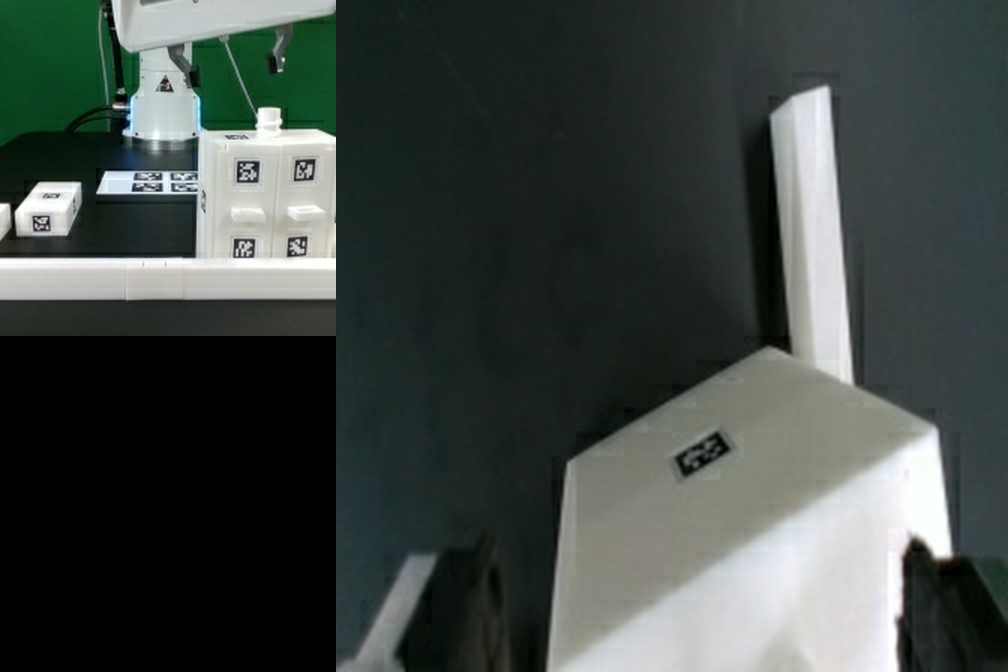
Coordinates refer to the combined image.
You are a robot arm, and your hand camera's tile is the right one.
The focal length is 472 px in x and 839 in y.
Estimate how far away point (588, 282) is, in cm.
25.5
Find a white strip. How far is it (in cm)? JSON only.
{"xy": [805, 226], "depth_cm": 24.4}
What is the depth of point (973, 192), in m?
0.295
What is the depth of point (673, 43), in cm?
25.7
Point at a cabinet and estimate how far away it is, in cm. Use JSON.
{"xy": [757, 496], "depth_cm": 15.0}
